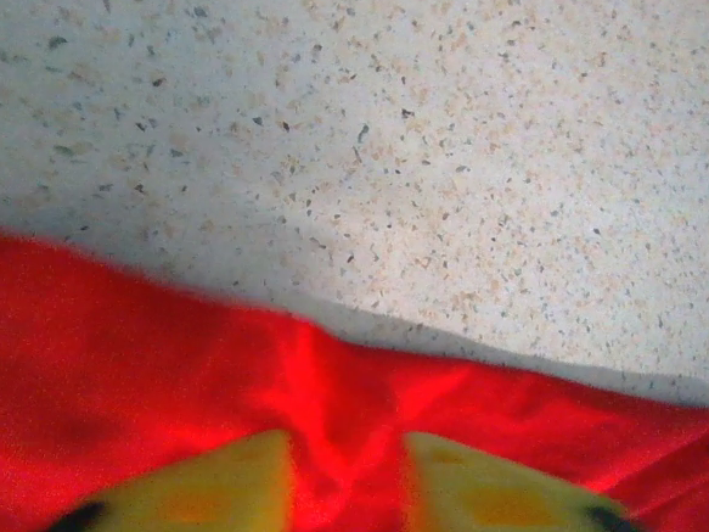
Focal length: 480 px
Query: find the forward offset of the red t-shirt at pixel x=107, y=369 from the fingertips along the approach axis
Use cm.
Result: 2.8 centimetres
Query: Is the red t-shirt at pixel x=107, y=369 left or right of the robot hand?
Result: left
